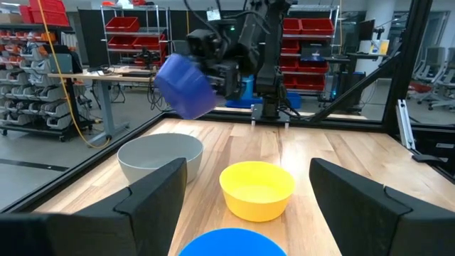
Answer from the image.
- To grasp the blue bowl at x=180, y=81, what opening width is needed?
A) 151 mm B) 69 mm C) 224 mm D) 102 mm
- D
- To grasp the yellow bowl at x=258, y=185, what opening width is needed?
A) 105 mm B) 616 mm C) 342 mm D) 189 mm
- A
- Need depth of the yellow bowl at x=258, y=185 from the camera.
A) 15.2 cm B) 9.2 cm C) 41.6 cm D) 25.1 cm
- C
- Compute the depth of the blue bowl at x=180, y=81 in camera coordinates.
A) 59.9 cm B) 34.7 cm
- B
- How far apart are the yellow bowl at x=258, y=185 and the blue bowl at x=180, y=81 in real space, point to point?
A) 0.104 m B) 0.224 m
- B
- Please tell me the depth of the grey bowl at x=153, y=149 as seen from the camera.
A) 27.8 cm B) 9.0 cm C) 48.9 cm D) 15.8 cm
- C
